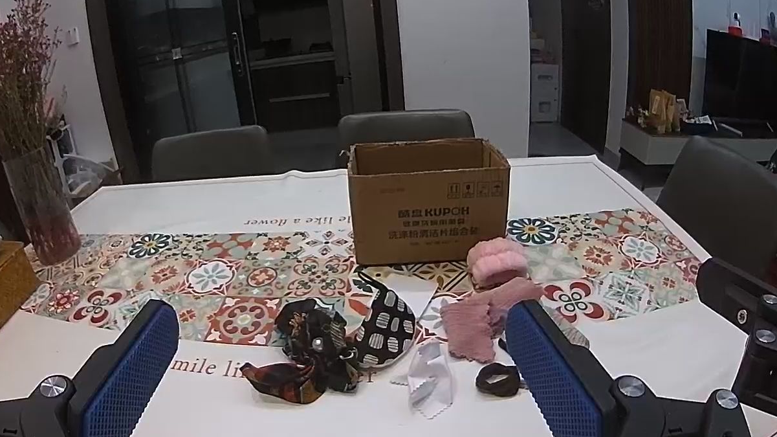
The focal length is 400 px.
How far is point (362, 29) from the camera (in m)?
1.766
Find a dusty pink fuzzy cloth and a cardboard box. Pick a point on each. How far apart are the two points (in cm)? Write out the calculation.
Dusty pink fuzzy cloth: pixel (473, 320), depth ≈ 44.2 cm
Cardboard box: pixel (423, 201), depth ≈ 54.8 cm
Gap in the image plane ≈ 14.8 cm
Depth gap = 54.8 - 44.2 = 10.6 cm
Straight-line distance = √(gap in the image plane² + depth gap²) = √(14.8² + 10.6²) = 18.2 cm
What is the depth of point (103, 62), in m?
1.776
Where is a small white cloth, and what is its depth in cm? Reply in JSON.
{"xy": [430, 382], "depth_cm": 37.5}
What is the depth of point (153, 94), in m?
1.935
